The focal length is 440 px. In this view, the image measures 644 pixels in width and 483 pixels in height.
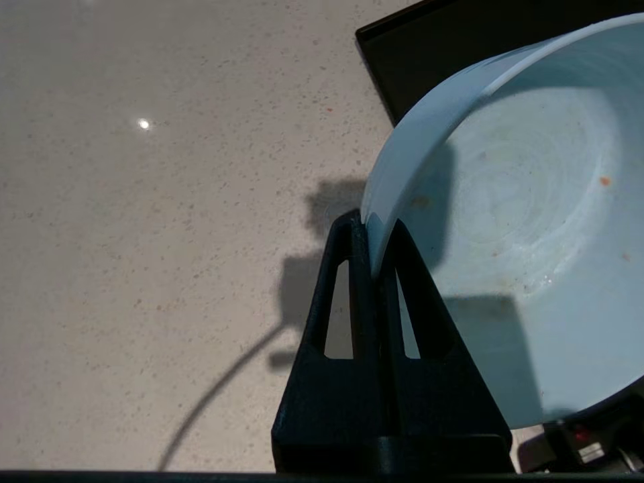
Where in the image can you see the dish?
(544, 208)

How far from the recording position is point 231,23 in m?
0.362

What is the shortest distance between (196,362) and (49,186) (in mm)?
195

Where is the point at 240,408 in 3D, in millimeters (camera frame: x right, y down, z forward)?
(-61, 125, 327)

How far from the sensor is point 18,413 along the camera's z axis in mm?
352

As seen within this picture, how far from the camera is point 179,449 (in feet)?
1.083

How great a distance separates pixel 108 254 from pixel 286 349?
0.165 metres

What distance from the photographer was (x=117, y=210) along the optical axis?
358 millimetres

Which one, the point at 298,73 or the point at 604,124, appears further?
the point at 298,73

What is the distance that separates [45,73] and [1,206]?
4.77 inches

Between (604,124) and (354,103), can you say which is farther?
(354,103)

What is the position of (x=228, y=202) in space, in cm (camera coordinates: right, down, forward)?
(-7.4, -3.0, 34.5)

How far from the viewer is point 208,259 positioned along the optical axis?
0.343 m

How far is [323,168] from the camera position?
0.338 metres

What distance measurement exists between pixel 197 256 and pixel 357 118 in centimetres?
16.5

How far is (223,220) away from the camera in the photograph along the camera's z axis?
34.4 centimetres

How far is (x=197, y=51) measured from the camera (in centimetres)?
36.3
